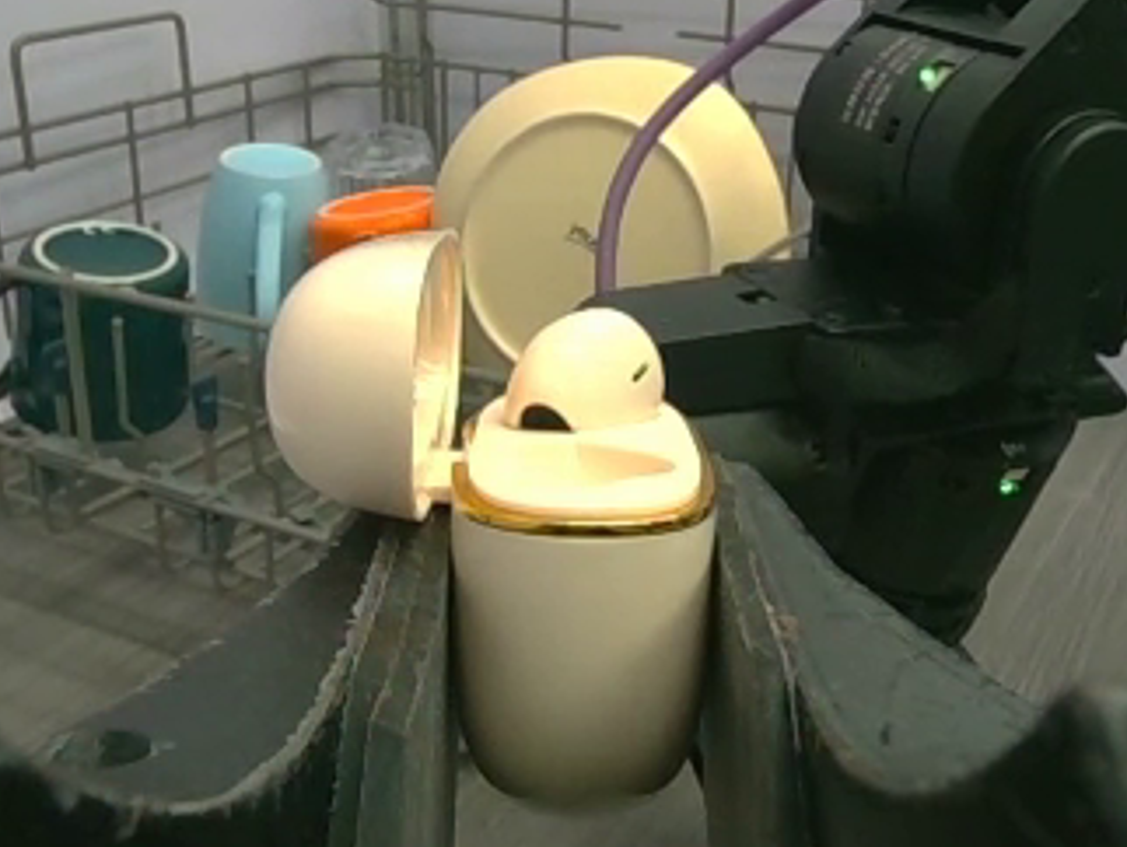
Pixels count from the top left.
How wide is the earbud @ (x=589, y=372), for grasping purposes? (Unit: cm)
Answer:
1.4 centimetres.
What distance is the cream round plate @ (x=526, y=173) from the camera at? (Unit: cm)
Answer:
68.3 centimetres.
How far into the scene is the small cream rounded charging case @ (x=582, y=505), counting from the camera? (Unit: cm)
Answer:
11.5 centimetres.
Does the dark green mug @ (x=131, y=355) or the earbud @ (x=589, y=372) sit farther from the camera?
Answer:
The dark green mug.
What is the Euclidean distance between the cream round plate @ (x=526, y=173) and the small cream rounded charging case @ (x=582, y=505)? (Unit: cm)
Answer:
57.6 centimetres.
